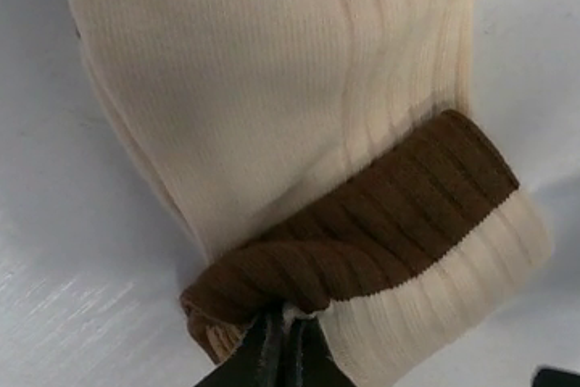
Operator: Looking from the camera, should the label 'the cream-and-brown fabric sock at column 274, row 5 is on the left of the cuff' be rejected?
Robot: no
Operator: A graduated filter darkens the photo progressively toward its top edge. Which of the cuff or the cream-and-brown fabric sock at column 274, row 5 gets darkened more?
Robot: the cream-and-brown fabric sock
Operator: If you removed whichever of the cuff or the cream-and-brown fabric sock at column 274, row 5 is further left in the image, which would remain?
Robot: the cuff
